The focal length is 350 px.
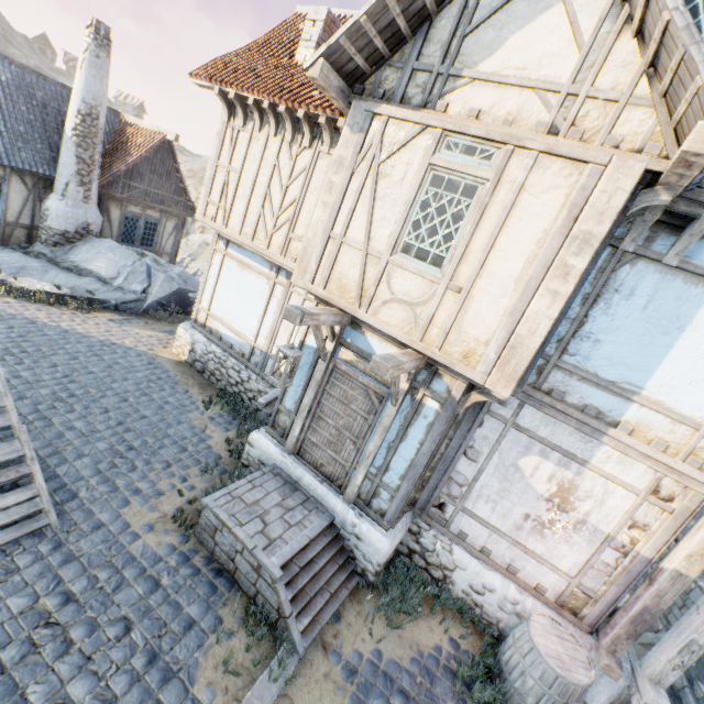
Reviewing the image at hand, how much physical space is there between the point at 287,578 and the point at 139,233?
15875 mm

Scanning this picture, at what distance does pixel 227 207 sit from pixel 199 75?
2883 mm

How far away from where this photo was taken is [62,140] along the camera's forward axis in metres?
12.8

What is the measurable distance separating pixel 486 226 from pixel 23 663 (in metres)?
7.15

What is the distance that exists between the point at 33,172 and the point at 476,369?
15.5 m

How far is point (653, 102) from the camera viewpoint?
3.87m

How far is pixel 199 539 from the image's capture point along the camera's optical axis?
5.53 metres

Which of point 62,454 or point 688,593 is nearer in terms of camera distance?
point 62,454

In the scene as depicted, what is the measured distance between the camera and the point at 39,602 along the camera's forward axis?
4.11 m

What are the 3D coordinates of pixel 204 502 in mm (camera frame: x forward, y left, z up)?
(5316, 2235, -2268)

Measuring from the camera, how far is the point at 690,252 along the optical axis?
4.58 metres

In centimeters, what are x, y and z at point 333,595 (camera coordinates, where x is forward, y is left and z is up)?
(545, 28, -377)

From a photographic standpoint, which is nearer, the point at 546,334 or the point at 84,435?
the point at 546,334

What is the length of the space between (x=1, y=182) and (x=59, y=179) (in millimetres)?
1587

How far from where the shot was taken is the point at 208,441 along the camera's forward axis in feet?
25.3

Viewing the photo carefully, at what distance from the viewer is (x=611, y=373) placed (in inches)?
201

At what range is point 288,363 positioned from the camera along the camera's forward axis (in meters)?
4.82

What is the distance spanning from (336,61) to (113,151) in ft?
44.3

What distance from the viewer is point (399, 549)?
6.64 meters

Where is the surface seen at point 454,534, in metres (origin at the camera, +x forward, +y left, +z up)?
(6.36, -1.86, -3.29)

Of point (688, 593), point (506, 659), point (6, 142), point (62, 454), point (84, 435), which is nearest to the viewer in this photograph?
point (506, 659)

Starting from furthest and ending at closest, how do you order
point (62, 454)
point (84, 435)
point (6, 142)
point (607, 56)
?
point (6, 142) > point (84, 435) > point (62, 454) > point (607, 56)

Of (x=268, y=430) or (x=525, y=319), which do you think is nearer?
(x=525, y=319)
